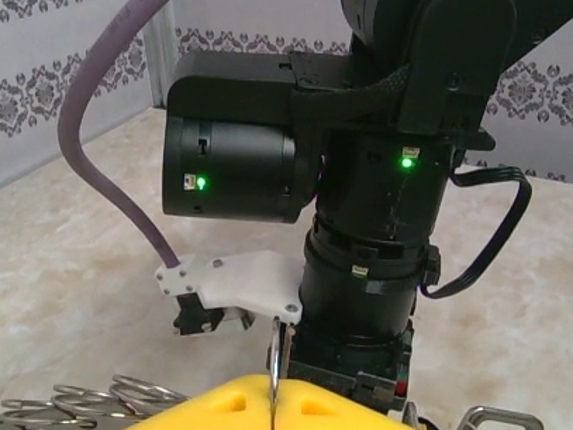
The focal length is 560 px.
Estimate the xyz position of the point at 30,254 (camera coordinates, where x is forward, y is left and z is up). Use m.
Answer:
(0.523, 0.246, -0.038)

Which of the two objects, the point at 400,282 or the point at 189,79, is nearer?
the point at 189,79

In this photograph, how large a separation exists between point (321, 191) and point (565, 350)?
273mm

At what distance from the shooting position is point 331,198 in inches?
9.23

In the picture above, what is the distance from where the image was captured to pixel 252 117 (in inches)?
8.41

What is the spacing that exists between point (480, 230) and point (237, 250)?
0.778 ft

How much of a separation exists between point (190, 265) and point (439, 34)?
180mm

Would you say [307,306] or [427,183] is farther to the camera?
[307,306]

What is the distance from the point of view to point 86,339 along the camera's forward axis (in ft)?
1.397

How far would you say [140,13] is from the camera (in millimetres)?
162

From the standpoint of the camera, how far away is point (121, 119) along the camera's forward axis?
0.851 metres

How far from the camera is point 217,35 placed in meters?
0.831

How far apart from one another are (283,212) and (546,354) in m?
0.277

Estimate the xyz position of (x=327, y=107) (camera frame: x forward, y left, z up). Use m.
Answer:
(0.204, -0.015, 0.039)

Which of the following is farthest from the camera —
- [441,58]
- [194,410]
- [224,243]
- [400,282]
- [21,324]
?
[224,243]

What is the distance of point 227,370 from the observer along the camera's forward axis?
1.303 feet

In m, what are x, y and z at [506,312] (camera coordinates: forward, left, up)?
(0.445, -0.174, -0.077)

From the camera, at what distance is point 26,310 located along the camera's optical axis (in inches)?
17.83

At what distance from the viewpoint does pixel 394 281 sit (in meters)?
0.241

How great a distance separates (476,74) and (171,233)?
0.407m

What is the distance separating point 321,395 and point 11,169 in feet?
2.321

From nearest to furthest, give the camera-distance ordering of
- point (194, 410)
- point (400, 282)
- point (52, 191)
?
point (194, 410), point (400, 282), point (52, 191)
